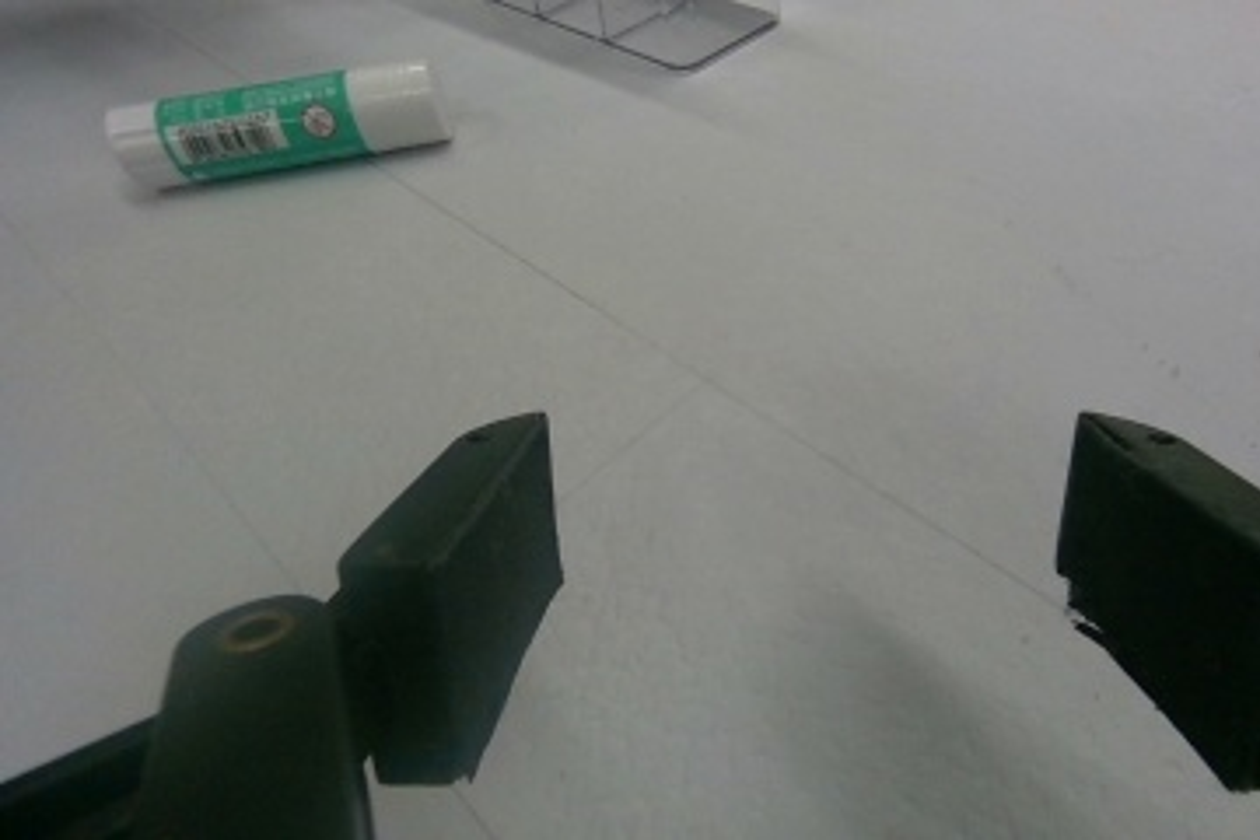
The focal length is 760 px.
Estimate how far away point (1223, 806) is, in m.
0.122
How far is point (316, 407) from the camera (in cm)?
18.5
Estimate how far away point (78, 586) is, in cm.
15.6
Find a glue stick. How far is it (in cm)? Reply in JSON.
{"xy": [232, 131], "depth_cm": 23.3}
